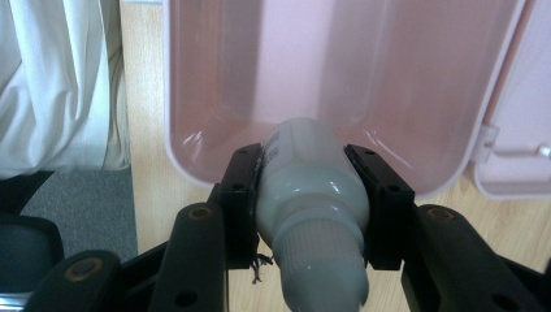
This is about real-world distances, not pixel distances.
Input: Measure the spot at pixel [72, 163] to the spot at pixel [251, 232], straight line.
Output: Around 33.9 centimeters, point to point.
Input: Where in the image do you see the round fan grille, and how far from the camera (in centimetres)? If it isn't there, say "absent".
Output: absent
